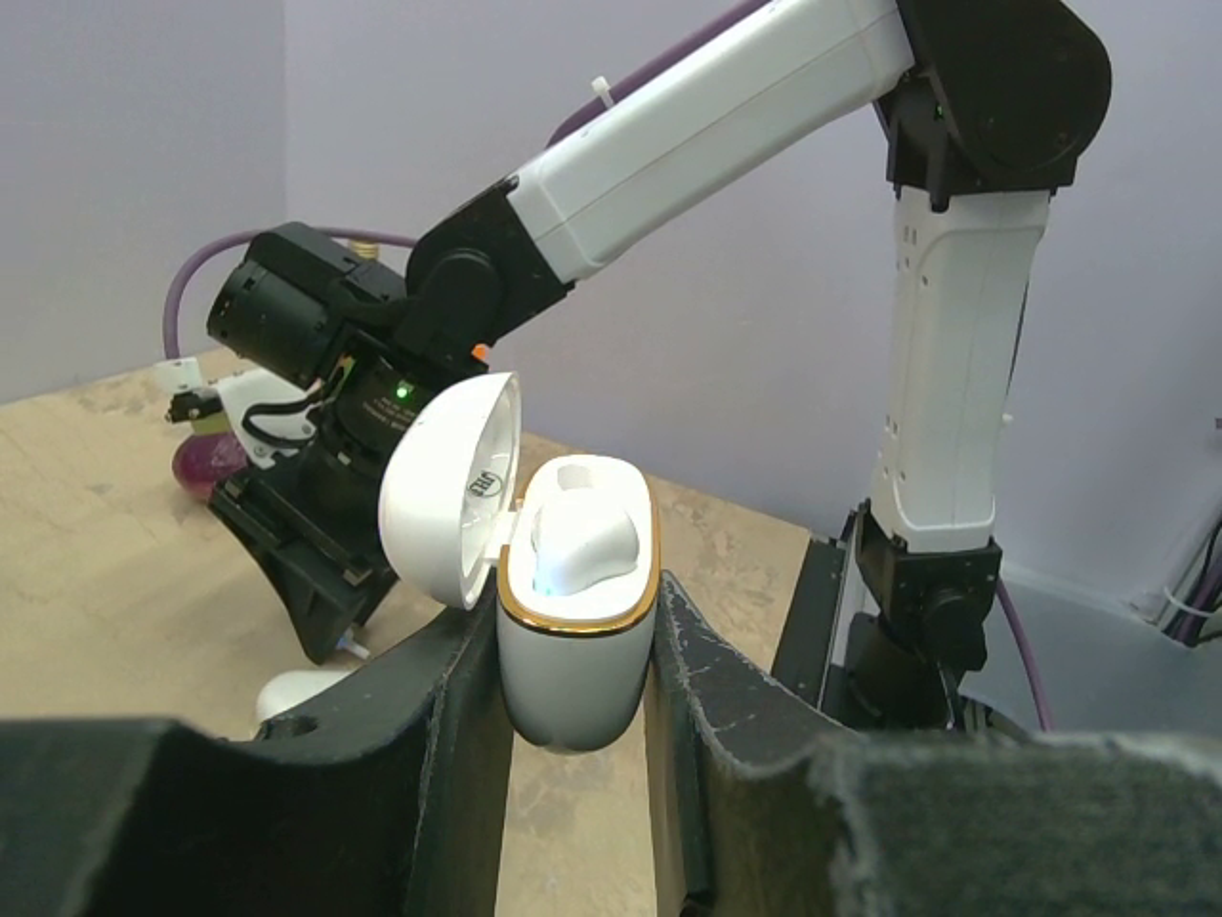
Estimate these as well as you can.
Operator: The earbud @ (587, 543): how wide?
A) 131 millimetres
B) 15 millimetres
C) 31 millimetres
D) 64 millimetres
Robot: B
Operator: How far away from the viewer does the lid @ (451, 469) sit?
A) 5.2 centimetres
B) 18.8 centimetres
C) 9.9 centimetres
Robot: C
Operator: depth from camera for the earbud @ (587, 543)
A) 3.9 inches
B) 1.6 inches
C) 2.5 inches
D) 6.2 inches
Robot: A
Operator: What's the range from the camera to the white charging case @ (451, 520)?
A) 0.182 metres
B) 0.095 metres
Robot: B
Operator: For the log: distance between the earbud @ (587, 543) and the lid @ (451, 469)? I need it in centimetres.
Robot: 2.1 centimetres
